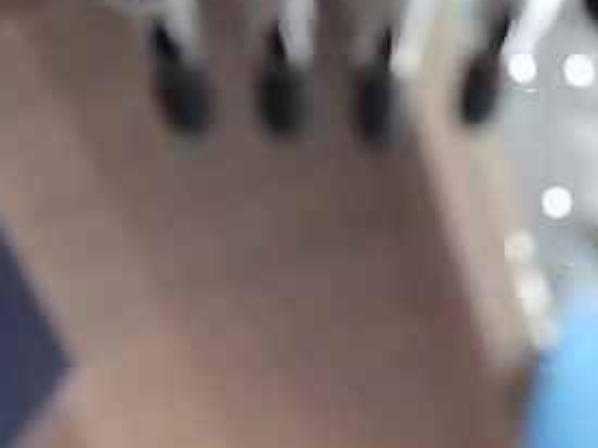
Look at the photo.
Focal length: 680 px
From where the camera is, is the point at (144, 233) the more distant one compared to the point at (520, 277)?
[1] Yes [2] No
[1] Yes
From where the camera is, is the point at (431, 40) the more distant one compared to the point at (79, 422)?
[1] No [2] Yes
[1] No
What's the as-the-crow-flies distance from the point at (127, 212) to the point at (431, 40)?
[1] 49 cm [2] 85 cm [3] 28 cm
[3] 28 cm
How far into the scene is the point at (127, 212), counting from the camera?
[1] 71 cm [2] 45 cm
[2] 45 cm
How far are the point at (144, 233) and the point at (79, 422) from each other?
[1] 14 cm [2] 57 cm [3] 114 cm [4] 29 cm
[1] 14 cm
